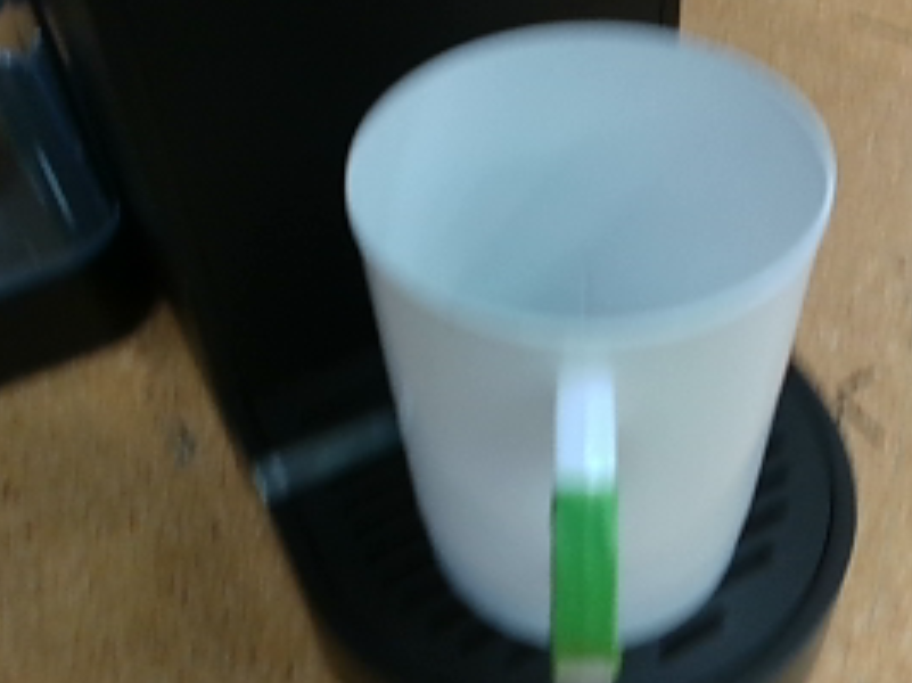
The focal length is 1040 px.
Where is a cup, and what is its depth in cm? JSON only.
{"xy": [589, 203], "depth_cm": 20.1}
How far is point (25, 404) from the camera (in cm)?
27.6
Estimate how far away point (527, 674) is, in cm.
18.8
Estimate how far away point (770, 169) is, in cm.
17.1
